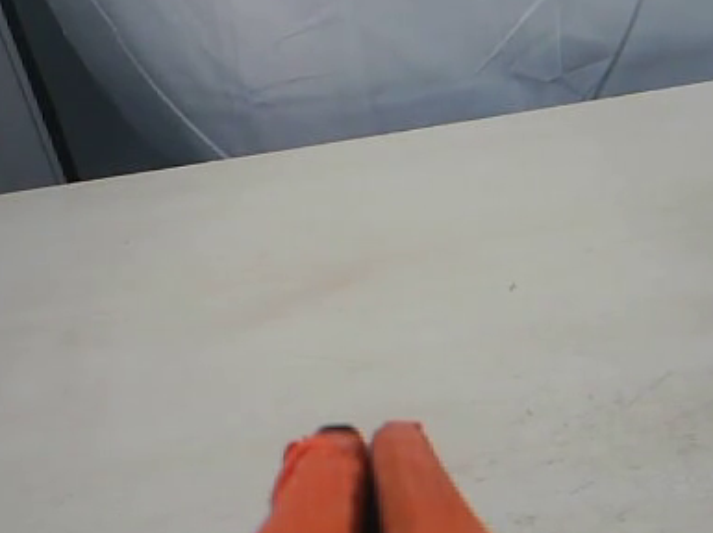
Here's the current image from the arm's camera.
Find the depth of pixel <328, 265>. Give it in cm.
56

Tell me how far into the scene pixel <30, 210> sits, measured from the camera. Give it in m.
0.70

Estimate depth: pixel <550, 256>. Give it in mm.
531

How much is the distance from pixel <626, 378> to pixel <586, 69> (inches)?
16

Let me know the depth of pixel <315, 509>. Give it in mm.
93

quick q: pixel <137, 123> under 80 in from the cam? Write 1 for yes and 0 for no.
1

